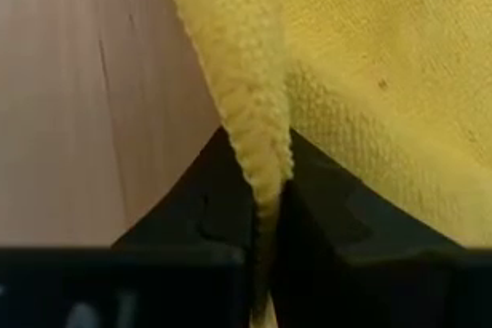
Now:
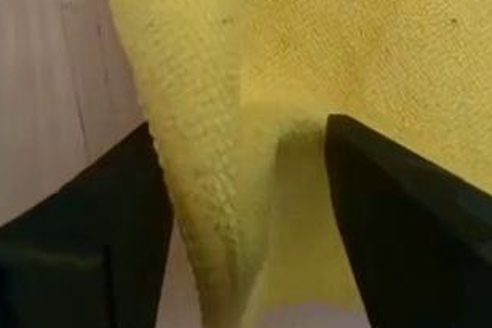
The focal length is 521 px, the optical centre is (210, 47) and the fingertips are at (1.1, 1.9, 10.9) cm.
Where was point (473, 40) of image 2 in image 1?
out of view
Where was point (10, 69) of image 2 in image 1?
[32, 10]
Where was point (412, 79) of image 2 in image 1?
[447, 32]
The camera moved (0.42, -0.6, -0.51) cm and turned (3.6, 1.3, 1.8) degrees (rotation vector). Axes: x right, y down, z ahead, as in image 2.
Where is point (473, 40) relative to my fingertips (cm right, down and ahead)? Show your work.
In image 1: out of view, so can't triangulate
Depth by eye ≈ 15.4 cm
Right of the camera = (x - centre x) * depth / focal length = (473 - 210) * 15.4 / 521 = 7.8 cm
Down from the camera = (y - centre y) * depth / focal length = (40 - 47) * 15.4 / 521 = -0.2 cm
From the fingertips = (right, down, depth) - fingertips = (7.8, -0.2, 15.4) - (1.1, 1.9, 10.9) = (6.7, -2.1, 4.5) cm
Between the fingers? no
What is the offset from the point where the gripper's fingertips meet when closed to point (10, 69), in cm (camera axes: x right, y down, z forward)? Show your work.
In image 1: (32, 10)
Lens distortion: small
With the camera's turn undone = (32, 10) rotated by (-3.6, -1.3, -1.8) degrees = (19, 48)
Disparity in y = 48 - 69 = -21 px
Pixels from centre = 48 - 47 = 1 px
Depth = (focal length * move down - pixels from centre * move ahead) / disparity = (521 * (-0.6) - 1 * (-0.51)) / (-21) = (-312.6 - (-0.51)) / (-21) = -312.09 / (-21) = 14.9 cm
Right of the camera = (x - centre x) * depth / focal length = (10 - 210) * 14.9 / 521 = -5.7 cm
Down from the camera = (y - centre y) * depth / focal length = (69 - 47) * 14.9 / 521 = 0.6 cm
From the fingertips = (right, down, depth) - fingertips = (-5.7, 0.6, 14.9) - (1.1, 1.9, 10.9) = (-6.8, -1.3, 4.0) cm
Between the fingers? no
